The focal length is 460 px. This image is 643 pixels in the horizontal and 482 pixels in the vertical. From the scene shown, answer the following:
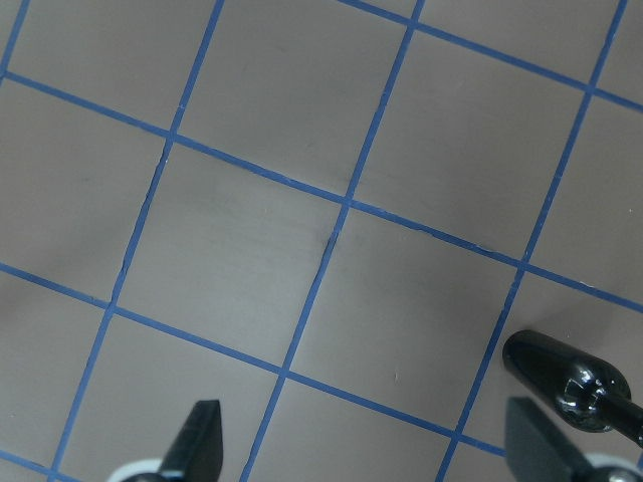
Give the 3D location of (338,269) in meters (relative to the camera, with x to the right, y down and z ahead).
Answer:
(0.016, 0.038, 0.602)

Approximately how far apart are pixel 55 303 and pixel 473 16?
0.654m

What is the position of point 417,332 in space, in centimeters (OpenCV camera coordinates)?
(11.9, 12.0, 60.3)

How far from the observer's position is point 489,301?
0.600 metres

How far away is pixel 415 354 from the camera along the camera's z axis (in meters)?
0.604

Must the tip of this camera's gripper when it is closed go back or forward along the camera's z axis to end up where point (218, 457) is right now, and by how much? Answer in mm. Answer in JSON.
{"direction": "back", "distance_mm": 19}

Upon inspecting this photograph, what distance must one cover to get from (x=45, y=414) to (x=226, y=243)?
1.087 feet

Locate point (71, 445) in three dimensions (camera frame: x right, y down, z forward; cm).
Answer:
(-33.7, 27.2, 61.3)

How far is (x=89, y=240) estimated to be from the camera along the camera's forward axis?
1.981 ft

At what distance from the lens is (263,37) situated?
1.945 feet

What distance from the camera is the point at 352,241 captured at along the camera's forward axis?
60.0cm

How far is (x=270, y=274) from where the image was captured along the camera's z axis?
60.3 centimetres

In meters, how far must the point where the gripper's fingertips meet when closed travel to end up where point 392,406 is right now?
0.479

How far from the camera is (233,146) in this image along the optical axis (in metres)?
0.598

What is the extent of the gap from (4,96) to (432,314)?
24.48 inches

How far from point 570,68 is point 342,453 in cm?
57.6

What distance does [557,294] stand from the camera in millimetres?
599

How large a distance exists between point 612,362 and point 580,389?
0.212m

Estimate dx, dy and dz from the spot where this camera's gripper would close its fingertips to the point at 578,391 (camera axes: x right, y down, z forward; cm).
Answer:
(22.6, 8.4, 27.7)

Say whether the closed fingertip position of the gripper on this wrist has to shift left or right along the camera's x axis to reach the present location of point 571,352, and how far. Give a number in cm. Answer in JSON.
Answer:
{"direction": "right", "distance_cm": 24.4}

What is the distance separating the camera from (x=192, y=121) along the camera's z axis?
0.597 m

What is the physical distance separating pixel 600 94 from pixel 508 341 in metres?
0.336
